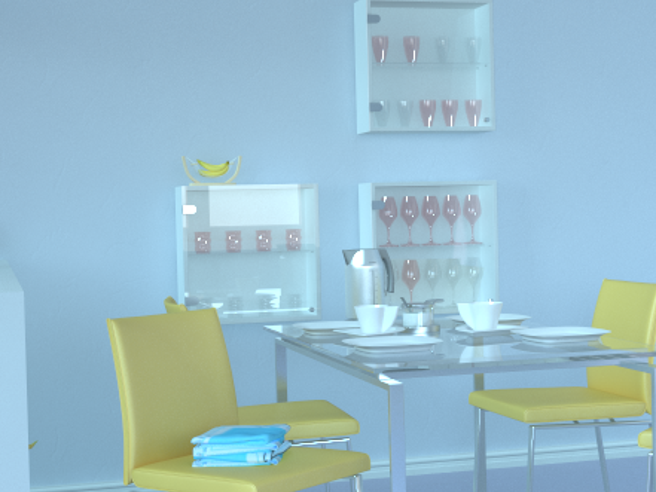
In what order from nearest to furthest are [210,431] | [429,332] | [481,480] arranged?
[210,431], [429,332], [481,480]

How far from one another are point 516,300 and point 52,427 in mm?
1662

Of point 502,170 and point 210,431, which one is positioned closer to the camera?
point 210,431

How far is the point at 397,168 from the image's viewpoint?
4580 mm

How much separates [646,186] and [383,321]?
1.75m

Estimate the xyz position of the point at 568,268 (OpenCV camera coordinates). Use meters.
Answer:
(0.87, 0.08, 4.75)

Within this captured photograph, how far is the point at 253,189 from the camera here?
14.1ft

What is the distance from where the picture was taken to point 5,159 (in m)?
4.25

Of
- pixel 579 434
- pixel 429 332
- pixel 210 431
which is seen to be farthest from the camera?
pixel 579 434

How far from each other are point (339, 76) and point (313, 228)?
560 mm

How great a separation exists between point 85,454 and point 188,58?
134cm

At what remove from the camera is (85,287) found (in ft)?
14.2

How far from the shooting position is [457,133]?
15.1 ft

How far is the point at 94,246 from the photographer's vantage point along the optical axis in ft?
14.2

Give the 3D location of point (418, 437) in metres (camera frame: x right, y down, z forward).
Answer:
(0.32, 0.67, 4.62)

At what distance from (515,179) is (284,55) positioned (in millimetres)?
936

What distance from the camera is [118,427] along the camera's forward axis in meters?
4.36

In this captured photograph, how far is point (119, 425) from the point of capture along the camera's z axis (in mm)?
4356

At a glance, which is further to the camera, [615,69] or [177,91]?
[615,69]

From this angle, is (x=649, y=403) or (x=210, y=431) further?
(x=649, y=403)

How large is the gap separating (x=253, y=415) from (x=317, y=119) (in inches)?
49.8

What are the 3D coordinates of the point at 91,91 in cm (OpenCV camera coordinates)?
(-77, -50, 431)

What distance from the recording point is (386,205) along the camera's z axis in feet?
14.4
